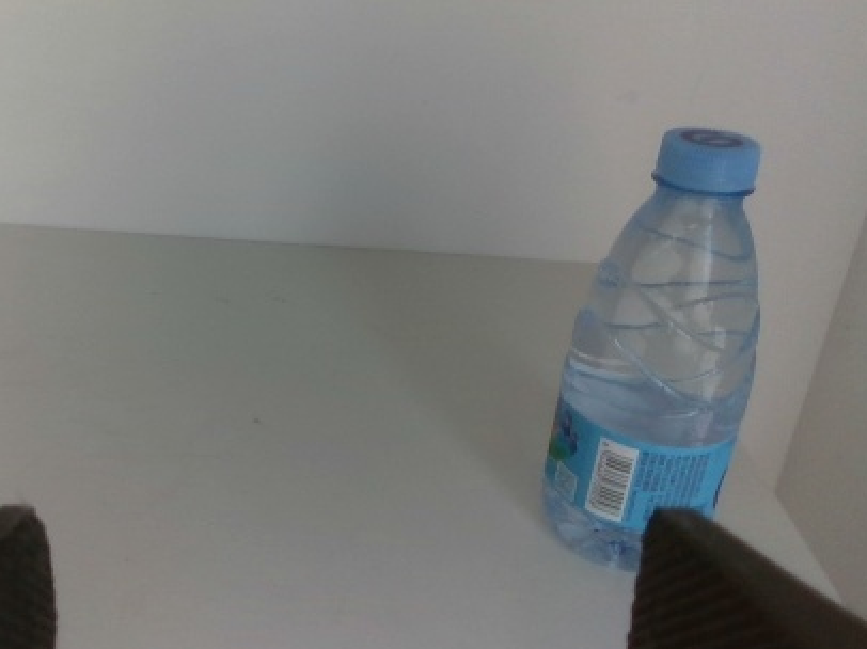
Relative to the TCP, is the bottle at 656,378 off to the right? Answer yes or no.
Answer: yes
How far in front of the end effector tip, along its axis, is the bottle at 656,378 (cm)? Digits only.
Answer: 20.9
